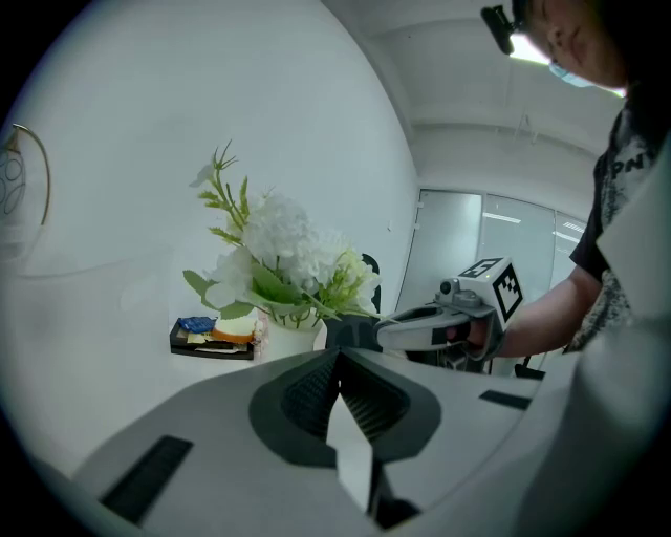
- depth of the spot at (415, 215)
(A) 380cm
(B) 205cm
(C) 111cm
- B
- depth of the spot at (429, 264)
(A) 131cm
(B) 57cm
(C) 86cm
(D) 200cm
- D
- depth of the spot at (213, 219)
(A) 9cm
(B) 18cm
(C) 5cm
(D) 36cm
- D
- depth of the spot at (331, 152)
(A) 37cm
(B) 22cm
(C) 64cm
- C
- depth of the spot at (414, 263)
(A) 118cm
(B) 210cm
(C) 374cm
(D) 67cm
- B
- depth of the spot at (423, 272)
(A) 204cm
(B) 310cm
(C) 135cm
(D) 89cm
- A
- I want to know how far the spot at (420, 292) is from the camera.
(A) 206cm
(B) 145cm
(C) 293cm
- A
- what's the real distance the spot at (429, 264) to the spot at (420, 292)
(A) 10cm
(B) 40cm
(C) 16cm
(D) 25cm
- B
